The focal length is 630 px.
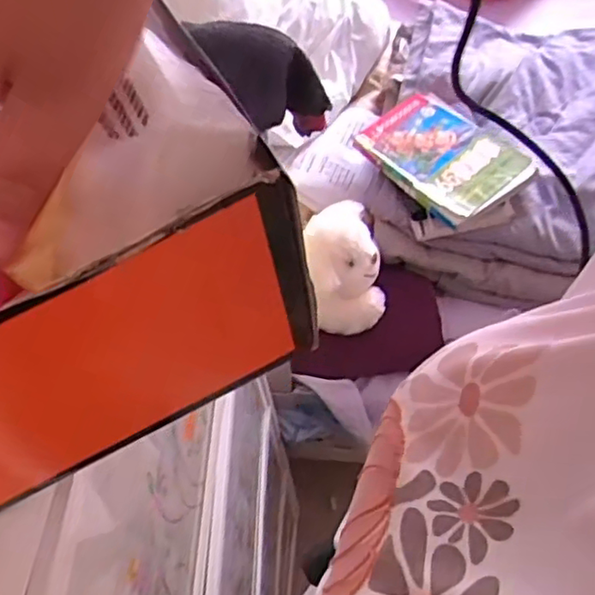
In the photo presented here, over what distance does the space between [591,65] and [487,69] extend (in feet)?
0.60

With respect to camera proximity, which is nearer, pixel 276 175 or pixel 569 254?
pixel 276 175

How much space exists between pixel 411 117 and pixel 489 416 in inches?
31.25

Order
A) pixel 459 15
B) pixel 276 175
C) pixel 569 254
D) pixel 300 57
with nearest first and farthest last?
pixel 276 175
pixel 300 57
pixel 569 254
pixel 459 15

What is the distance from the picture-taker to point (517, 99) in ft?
3.32

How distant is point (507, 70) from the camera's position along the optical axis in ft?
3.38

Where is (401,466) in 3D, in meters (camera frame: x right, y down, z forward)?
(0.046, 0.075, 0.282)

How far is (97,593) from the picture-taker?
304 millimetres

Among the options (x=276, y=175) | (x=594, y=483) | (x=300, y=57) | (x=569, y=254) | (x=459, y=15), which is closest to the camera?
(x=276, y=175)

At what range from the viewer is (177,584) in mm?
425

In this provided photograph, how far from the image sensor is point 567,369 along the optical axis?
0.25 m

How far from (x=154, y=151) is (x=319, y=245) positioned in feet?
2.20

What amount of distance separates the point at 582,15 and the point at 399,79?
0.56 metres

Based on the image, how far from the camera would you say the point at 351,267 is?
0.87 meters

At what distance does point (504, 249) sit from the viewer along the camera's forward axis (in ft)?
3.05

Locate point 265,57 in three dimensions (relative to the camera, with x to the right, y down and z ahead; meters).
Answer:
(-0.024, -0.177, 0.466)

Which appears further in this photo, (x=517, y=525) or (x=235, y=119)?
(x=517, y=525)

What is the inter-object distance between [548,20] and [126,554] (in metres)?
1.37

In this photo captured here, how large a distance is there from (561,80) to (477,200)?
31.9 cm

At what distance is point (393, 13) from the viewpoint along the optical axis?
112.2cm

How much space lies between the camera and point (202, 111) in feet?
0.59

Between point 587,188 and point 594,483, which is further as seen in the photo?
point 587,188

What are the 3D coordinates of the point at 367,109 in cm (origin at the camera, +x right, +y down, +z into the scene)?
(11.6, -31.3, 105.3)
